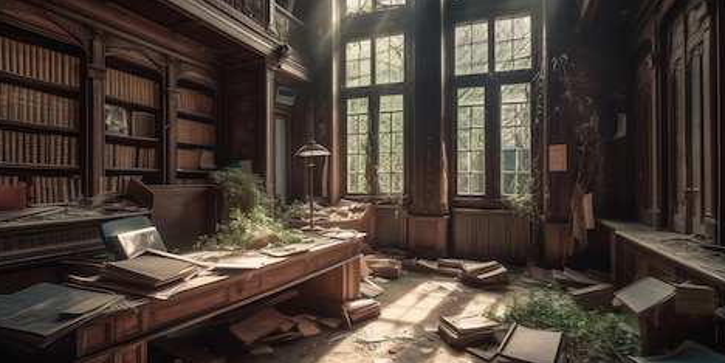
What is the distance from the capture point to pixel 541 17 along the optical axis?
646 centimetres

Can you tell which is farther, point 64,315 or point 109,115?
point 109,115

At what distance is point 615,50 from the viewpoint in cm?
576

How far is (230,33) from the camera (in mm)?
4989

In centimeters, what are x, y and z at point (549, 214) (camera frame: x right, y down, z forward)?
(283, 50, 617)

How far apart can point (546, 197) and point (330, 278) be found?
12.9ft

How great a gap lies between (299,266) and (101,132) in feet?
9.56

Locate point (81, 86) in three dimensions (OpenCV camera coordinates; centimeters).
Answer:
(-318, -107, 397)

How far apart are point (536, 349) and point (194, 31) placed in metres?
5.30

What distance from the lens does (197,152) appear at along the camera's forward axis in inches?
225

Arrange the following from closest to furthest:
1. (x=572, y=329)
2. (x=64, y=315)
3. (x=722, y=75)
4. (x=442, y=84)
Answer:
(x=64, y=315) → (x=722, y=75) → (x=572, y=329) → (x=442, y=84)

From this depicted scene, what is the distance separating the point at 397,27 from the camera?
7319 mm

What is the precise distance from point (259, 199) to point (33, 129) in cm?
253

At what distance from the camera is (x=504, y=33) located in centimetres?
682

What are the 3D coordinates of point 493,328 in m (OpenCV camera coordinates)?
(1.12, 1.27, 3.52)

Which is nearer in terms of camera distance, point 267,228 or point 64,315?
point 64,315

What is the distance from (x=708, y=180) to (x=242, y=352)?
415 cm

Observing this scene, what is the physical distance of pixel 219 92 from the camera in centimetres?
602

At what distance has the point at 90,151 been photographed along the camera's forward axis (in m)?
3.98

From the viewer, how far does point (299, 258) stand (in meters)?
3.09

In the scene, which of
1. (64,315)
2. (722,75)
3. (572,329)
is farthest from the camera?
(572,329)

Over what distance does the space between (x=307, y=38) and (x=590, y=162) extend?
17.8ft
